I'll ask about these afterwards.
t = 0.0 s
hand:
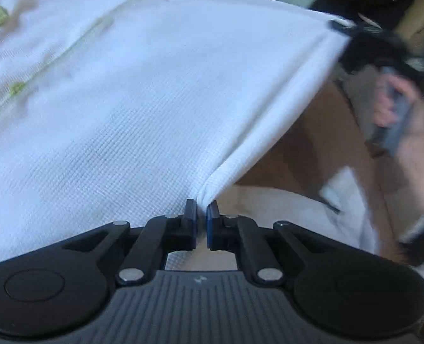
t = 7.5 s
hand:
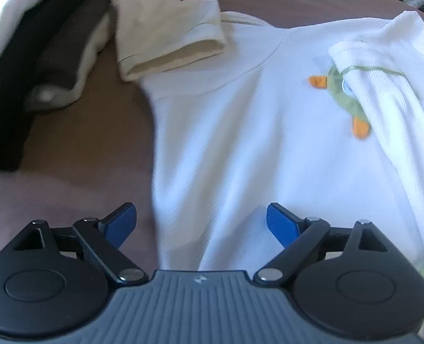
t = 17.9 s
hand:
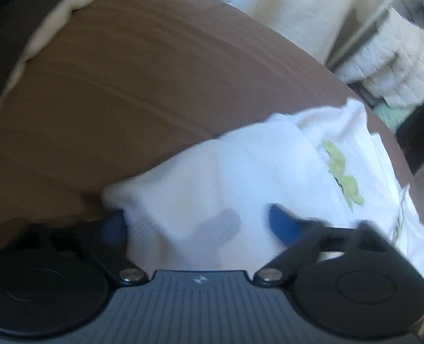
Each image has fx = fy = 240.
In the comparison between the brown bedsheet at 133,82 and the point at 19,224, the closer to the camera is the point at 19,224.
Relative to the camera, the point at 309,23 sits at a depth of 0.675 metres.
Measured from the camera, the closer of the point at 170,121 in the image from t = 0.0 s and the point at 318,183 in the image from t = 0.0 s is the point at 170,121 in the image from t = 0.0 s.
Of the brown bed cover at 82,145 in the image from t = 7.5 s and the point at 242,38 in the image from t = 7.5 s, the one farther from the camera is the point at 242,38 in the image from t = 7.5 s.
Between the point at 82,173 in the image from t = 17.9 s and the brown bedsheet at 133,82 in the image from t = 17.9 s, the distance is 0.085 metres.
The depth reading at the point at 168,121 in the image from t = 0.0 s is 0.170 metres.
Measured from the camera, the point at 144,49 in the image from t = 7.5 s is 0.231 metres away.
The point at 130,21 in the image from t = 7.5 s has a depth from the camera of 0.232 metres.
